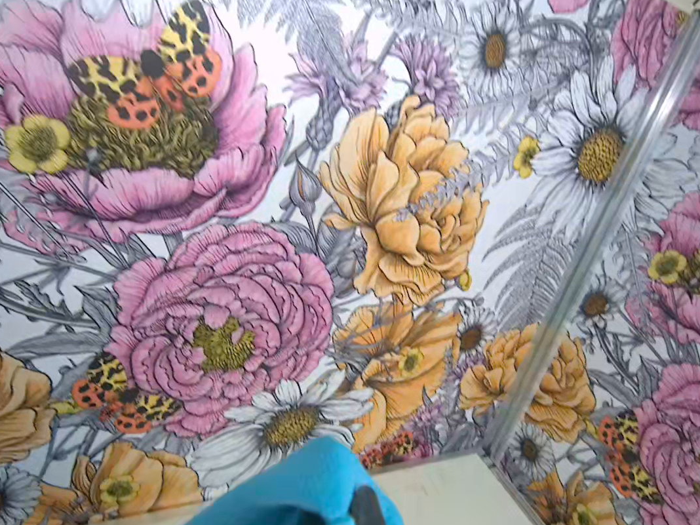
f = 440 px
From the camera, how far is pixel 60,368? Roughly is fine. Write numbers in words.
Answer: fifty-eight centimetres
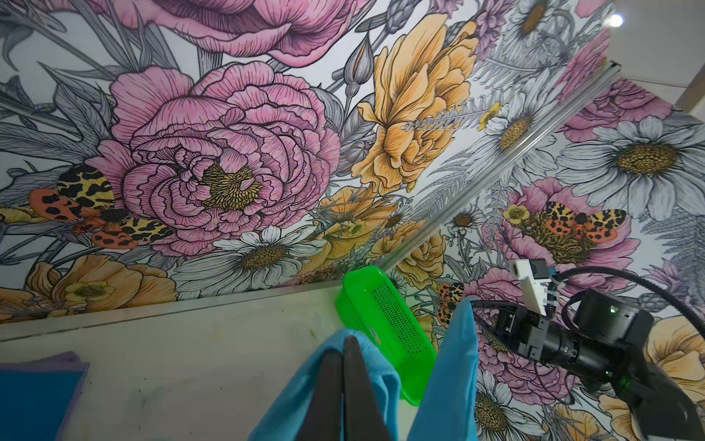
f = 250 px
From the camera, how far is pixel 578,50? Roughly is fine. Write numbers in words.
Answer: fifty-five centimetres
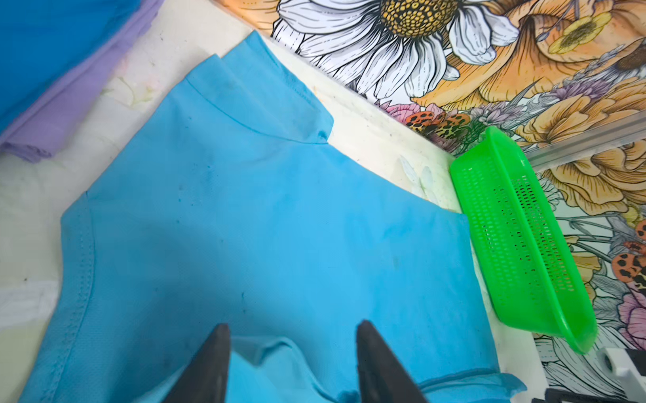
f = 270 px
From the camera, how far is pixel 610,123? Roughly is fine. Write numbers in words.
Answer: sixty-three centimetres
